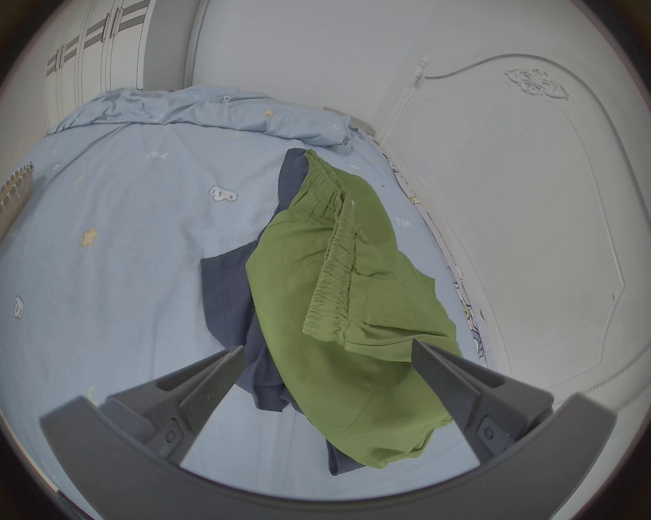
Estimate the distance between the camera and the surface at x=434, y=217. In inches, please. Roughly is fine. Tell me briefly.
=> Roughly 20in from the viewpoint.
In terms of distance to the camera, which is greater: the surface at x=442, y=223 or the surface at x=325, y=281? Answer in a sentence.
=> The surface at x=442, y=223 is further away.
What's the z-distance of the surface at x=200, y=148 from the camera, in inches? Roughly is fine. Answer in a sentence.
=> It's 13in away.
Compared with the surface at x=222, y=315, is the surface at x=237, y=118 closer to the camera?
=> no
Not the pixel distance, the real one: how far is the surface at x=200, y=148 from the surface at x=442, y=223, in inches? Roughly is fine. Tell me briefly.
=> About 27in.
The surface at x=292, y=274 — depth, in inches? Roughly is fine. Tell me briefly.
=> 7in, roughly.
